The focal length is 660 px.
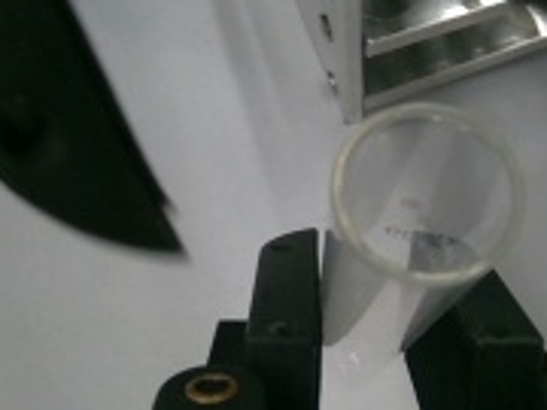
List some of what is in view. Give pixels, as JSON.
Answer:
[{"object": "clear tube", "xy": [423, 226]}]

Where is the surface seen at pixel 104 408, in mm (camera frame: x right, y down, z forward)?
(-52, 63, 202)

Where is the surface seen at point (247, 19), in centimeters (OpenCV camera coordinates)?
(-0.9, -7.0, 25.3)

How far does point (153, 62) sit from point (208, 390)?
199 mm

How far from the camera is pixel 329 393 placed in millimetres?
196

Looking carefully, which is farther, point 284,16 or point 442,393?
point 284,16

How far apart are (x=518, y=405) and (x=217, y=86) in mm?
189

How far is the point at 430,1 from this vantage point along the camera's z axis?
193 millimetres

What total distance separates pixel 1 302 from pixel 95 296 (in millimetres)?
32

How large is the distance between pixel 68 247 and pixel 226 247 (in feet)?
0.178

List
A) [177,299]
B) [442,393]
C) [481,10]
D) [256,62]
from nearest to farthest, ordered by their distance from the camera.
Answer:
[442,393]
[481,10]
[177,299]
[256,62]

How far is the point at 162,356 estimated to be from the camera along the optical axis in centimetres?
20.6

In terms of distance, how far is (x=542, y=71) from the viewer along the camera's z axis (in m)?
0.228

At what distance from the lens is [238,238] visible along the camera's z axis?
8.61 inches

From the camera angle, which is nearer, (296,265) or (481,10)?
(296,265)

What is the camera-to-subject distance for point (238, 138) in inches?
9.19

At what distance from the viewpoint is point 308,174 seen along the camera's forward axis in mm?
224

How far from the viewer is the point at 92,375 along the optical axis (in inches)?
8.14
